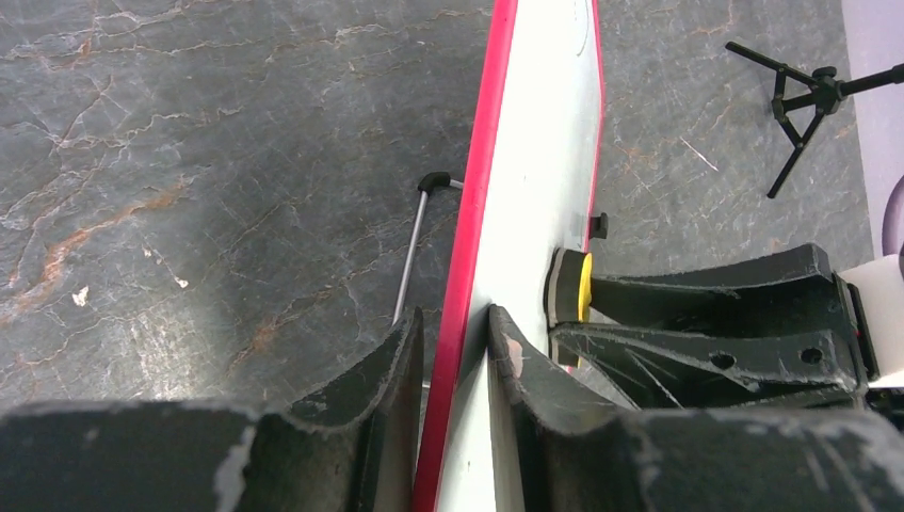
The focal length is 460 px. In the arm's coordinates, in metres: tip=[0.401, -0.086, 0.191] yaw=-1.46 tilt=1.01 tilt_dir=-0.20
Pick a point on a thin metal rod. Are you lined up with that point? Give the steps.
Thin metal rod: at (422, 205)
Where the gripper would land if lowered straight down: (337, 298)
Offset right in the image ≈ 0.061 m
Offset up in the image ≈ 0.068 m
Image right, in the arm's axes = (cos(yaw), sin(yaw)) = (cos(-1.46), sin(-1.46)) = (0.111, -0.994)
Image up, in the arm's axes = (-sin(yaw), cos(yaw)) = (0.994, 0.111)
Move = offset right × image right + offset up × image up = 0.061 × (0.111, -0.994) + 0.068 × (0.994, 0.111) = (0.074, -0.053) m
Goal = tip + move = (0.401, -0.086) + (0.074, -0.053) = (0.475, -0.139) m
Length of the move = √(0.074² + (-0.053)²) = 0.091 m
Lined up (within 0.02 m)? 0.091 ≥ 0.02, so no
